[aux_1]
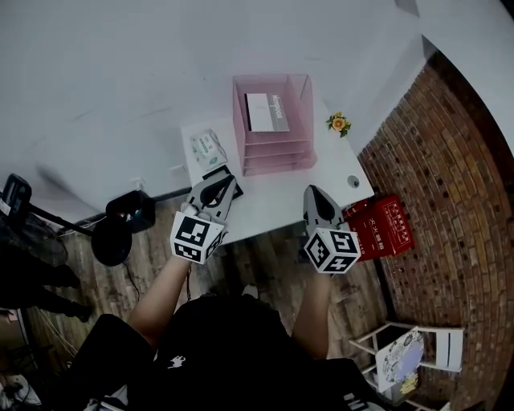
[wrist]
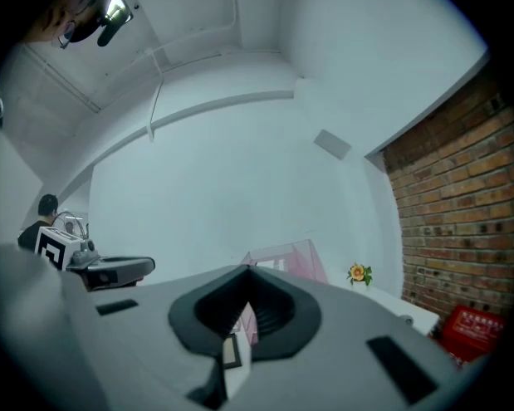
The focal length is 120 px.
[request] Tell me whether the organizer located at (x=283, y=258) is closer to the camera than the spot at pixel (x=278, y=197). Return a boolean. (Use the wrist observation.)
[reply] True
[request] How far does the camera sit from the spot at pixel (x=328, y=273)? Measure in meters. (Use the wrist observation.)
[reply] The depth is 0.629 metres.
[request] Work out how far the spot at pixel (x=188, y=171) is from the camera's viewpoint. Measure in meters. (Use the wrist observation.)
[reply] About 0.718 metres from the camera.
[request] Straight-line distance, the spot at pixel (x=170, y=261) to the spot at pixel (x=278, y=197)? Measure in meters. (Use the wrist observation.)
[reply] I'd say 0.755 metres.
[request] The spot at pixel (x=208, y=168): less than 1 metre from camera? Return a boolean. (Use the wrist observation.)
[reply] True
